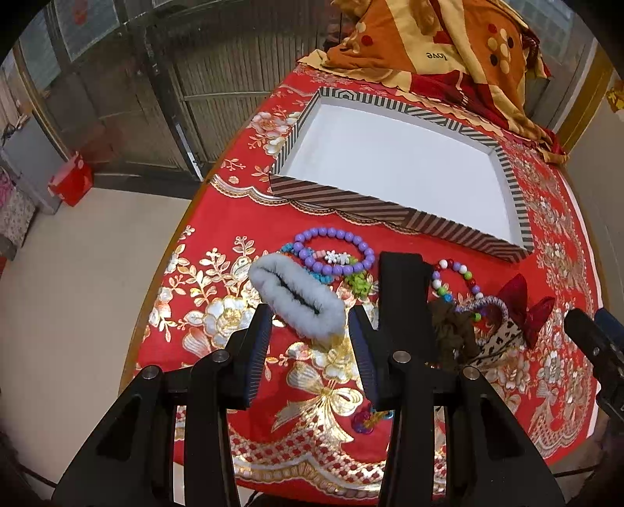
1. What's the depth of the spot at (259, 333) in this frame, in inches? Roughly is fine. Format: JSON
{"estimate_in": 4}
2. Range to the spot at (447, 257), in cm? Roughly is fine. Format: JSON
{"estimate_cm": 23}
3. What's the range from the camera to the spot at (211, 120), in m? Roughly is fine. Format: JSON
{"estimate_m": 0.95}
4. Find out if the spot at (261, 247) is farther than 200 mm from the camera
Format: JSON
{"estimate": true}
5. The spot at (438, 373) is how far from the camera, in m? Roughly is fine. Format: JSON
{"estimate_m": 0.07}
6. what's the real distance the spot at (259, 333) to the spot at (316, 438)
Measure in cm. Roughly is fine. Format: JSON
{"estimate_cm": 14}
